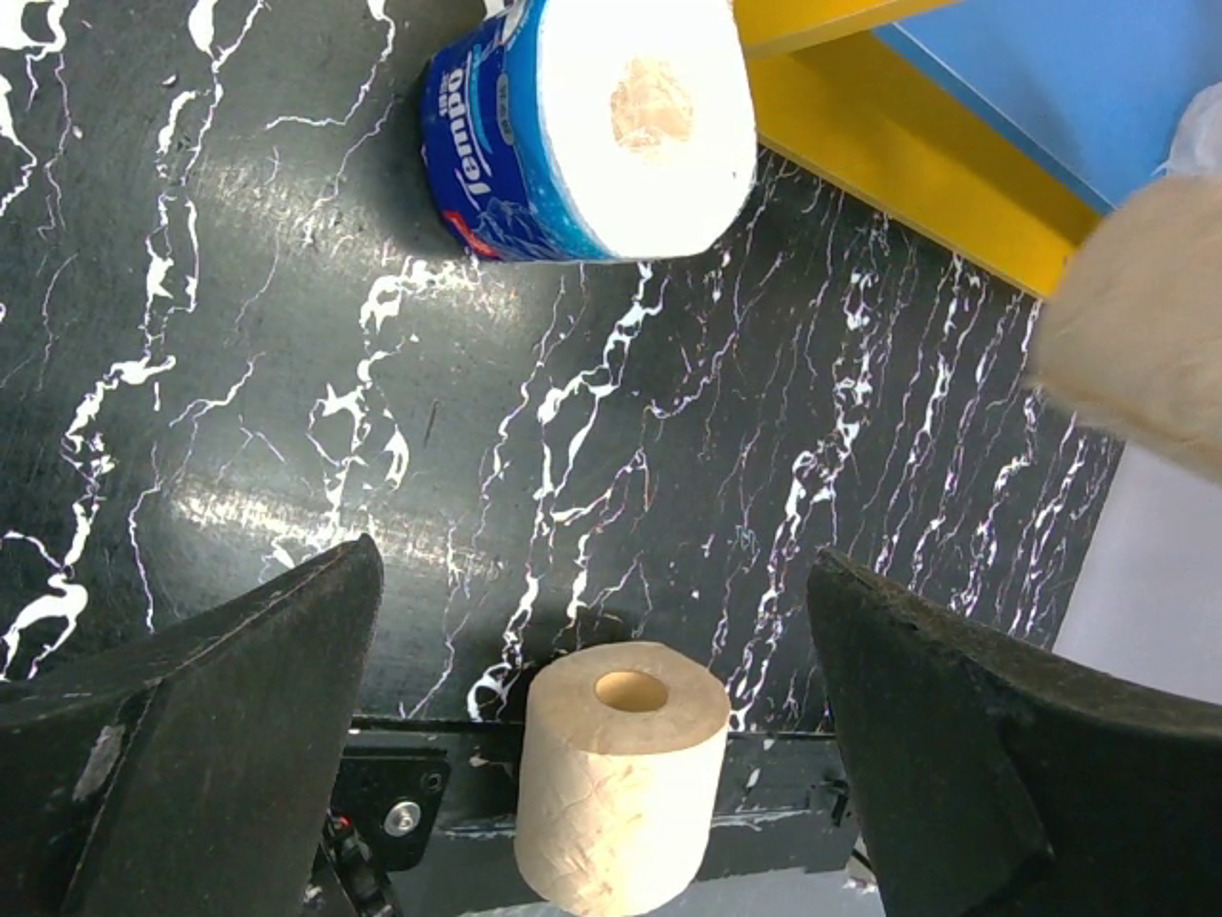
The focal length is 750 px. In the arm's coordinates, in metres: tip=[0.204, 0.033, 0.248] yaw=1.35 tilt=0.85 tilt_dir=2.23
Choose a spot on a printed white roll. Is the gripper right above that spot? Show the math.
Printed white roll: at (592, 134)
Going straight down, the gripper lands at: (292, 397)
Offset right in the image ≈ 0.085 m
Offset up in the image ≈ 0.102 m
Image right, in the arm's axes = (cos(yaw), sin(yaw)) = (cos(1.35), sin(1.35)) = (0.219, 0.976)
Image up, in the arm's axes = (-sin(yaw), cos(yaw)) = (-0.976, 0.219)
Move = offset right × image right + offset up × image up = 0.085 × (0.219, 0.976) + 0.102 × (-0.976, 0.219) = (-0.081, 0.105) m
Target = tip + move = (0.204, 0.033) + (-0.081, 0.105) = (0.123, 0.138) m
Distance to move = √((-0.081)² + 0.105²) = 0.133 m
Lined up (within 0.02 m)? 0.133 ≥ 0.02, so no
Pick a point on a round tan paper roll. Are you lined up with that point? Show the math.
Round tan paper roll: at (625, 717)
Going straight down, the gripper lands at: (292, 397)
Offset right in the image ≈ 0.131 m
Offset up in the image ≈ -0.172 m
Image right, in the arm's axes = (cos(yaw), sin(yaw)) = (cos(1.35), sin(1.35)) = (0.219, 0.976)
Image up, in the arm's axes = (-sin(yaw), cos(yaw)) = (-0.976, 0.219)
Move = offset right × image right + offset up × image up = 0.131 × (0.219, 0.976) + (-0.172) × (-0.976, 0.219) = (0.197, 0.090) m
Target = tip + move = (0.204, 0.033) + (0.197, 0.090) = (0.401, 0.123) m
Distance to move = √(0.197² + 0.090²) = 0.217 m
Lined up (within 0.02 m)? 0.217 ≥ 0.02, so no
